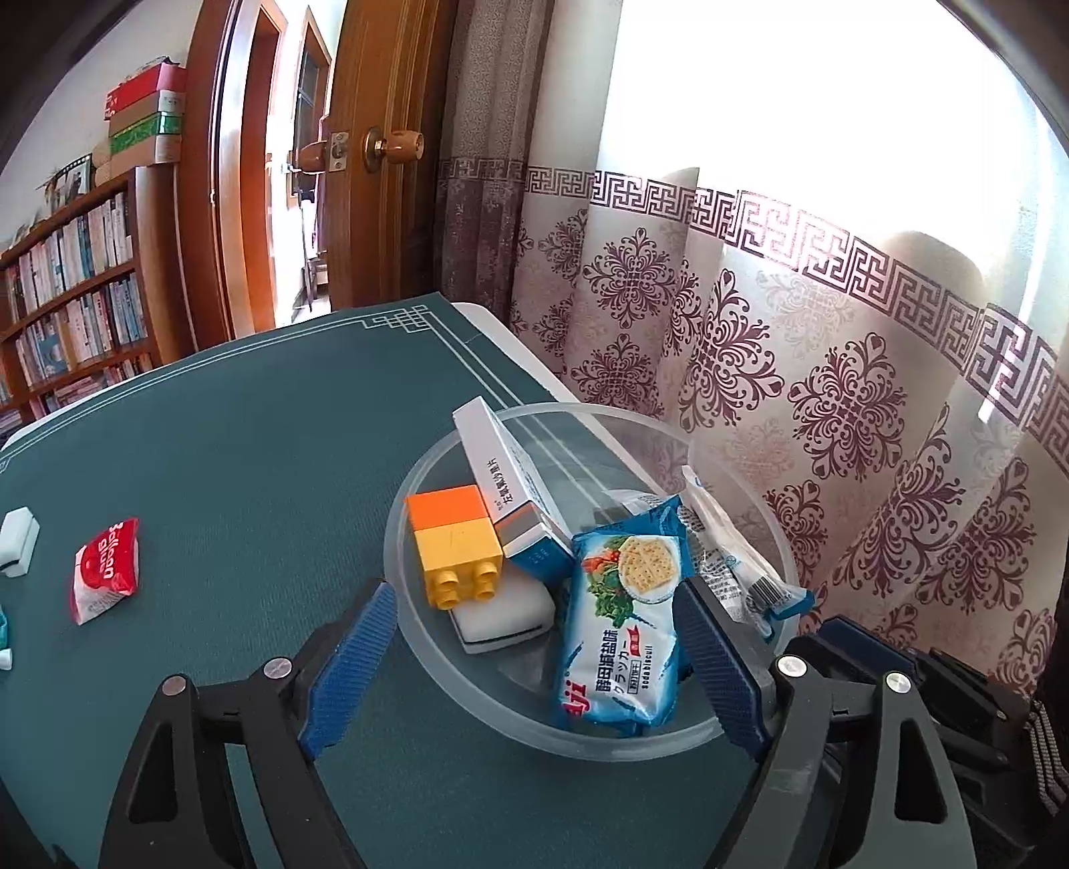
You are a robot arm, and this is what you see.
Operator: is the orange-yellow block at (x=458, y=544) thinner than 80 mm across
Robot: yep
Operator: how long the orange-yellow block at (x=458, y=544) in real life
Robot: 47 mm
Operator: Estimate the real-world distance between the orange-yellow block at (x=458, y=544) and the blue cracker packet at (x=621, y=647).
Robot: 73 mm
